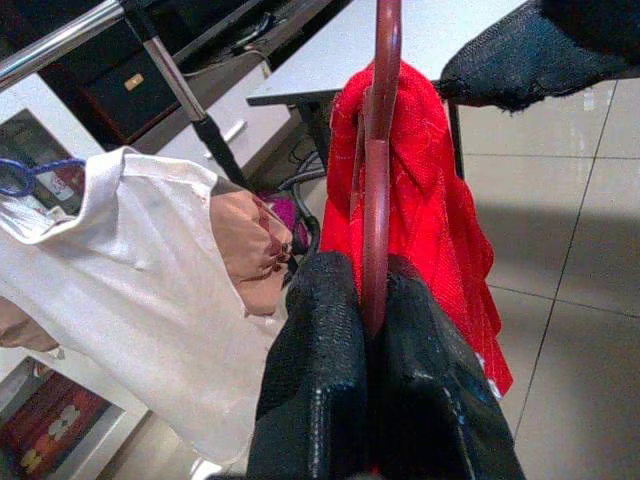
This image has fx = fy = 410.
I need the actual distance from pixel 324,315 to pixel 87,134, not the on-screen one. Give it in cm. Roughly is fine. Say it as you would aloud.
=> Ninety-six centimetres
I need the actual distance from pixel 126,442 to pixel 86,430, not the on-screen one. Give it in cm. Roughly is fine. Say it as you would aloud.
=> Thirteen centimetres
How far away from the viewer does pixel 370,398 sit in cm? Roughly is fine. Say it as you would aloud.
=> Seven centimetres
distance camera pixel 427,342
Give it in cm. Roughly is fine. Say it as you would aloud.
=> Six centimetres
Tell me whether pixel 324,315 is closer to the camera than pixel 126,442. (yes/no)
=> Yes
